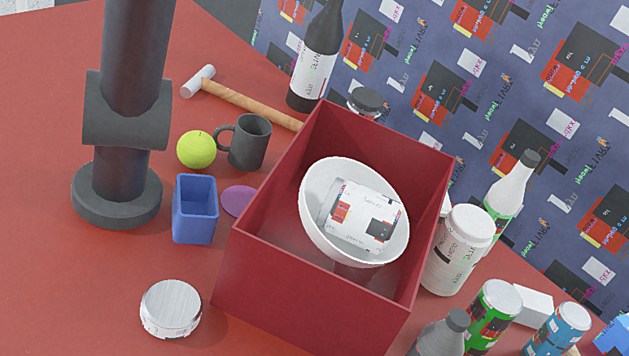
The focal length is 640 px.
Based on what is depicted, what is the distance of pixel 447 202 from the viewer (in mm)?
1252

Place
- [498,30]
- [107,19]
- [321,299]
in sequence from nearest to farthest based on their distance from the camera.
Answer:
1. [107,19]
2. [321,299]
3. [498,30]

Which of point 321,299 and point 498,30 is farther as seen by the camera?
point 498,30

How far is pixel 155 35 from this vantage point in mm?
783

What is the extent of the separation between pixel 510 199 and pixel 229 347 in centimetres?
54.3

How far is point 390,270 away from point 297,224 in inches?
7.12

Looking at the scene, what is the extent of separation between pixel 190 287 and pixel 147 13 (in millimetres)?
391

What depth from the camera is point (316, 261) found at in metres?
1.07

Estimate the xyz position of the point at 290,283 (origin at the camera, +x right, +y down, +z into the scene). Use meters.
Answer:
(-0.032, 0.143, 0.868)

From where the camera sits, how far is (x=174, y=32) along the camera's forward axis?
1.48 meters

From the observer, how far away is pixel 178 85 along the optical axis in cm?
133.5

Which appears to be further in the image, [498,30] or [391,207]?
[498,30]

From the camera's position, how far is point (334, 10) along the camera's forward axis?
125.3cm

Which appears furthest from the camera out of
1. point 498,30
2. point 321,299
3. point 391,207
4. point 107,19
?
point 498,30

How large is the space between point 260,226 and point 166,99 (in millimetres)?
286

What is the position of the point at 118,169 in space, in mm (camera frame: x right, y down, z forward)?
(-294, -12, 959)

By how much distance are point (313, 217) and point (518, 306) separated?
0.34 m

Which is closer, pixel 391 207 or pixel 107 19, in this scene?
pixel 107 19

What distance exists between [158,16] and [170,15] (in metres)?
0.02

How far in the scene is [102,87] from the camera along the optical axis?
864 millimetres

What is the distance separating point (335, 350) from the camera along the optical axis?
3.007 ft

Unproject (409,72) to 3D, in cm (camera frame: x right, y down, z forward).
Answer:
(25.3, -28.1, 169.5)

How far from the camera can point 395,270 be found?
3.643 ft
